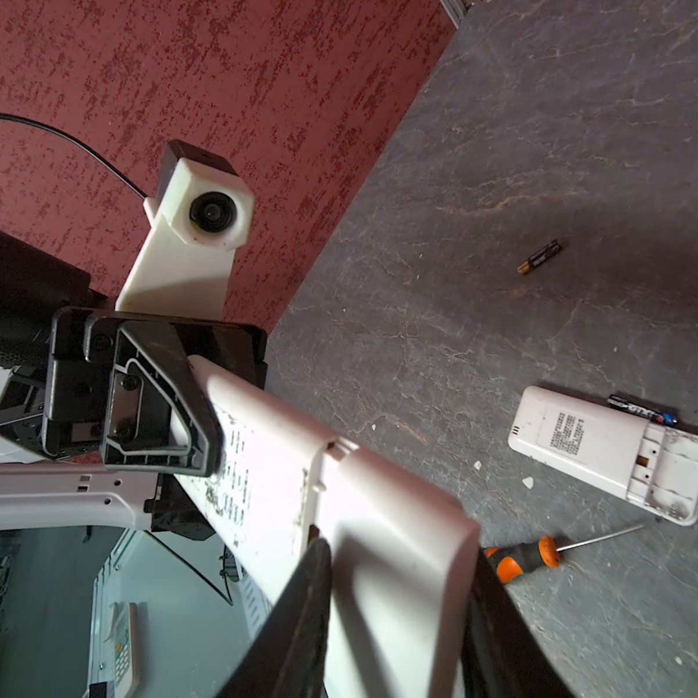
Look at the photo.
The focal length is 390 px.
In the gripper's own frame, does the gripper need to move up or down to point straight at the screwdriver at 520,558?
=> Down
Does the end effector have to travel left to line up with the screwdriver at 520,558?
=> No
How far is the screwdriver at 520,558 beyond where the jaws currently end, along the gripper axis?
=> 12.7 centimetres
